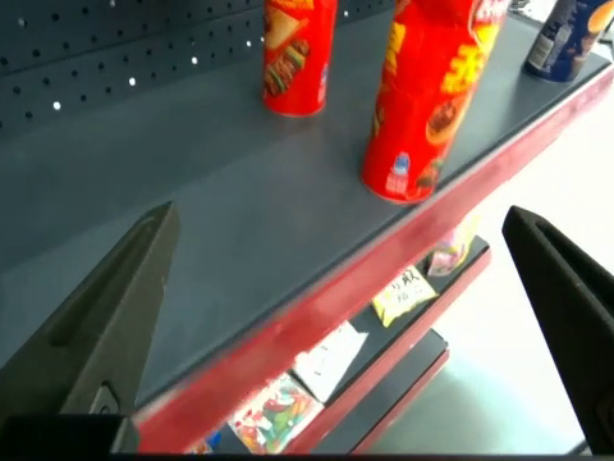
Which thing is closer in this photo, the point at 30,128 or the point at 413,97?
the point at 413,97

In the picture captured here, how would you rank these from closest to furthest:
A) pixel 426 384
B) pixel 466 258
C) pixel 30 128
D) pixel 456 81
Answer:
pixel 456 81
pixel 30 128
pixel 466 258
pixel 426 384

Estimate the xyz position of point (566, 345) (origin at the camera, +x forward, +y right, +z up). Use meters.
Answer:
(0.092, 0.059, -0.026)

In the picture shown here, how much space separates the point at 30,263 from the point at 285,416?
0.438 m

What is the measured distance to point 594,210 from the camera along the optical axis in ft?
5.832

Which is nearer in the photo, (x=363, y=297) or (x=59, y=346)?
(x=59, y=346)

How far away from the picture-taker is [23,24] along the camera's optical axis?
0.343m

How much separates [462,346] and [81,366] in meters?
1.402

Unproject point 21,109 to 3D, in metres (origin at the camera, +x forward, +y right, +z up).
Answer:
(0.373, -0.255, 0.108)

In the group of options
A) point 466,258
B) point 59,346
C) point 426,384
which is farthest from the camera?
point 426,384

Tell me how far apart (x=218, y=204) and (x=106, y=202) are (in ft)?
0.281

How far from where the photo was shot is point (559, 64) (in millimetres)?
504

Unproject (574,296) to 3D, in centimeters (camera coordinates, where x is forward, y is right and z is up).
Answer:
(8.9, 5.9, -1.5)

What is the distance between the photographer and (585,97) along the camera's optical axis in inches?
20.53

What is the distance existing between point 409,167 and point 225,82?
24.6cm

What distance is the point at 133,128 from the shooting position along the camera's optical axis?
39.2cm

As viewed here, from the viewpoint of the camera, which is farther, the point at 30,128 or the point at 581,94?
the point at 581,94

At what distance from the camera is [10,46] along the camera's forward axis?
344mm

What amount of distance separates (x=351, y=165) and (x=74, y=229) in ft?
0.750

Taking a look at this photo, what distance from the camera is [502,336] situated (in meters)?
1.356

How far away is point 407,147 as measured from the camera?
0.315 m

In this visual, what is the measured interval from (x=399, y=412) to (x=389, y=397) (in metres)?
0.063

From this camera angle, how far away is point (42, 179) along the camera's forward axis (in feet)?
1.111
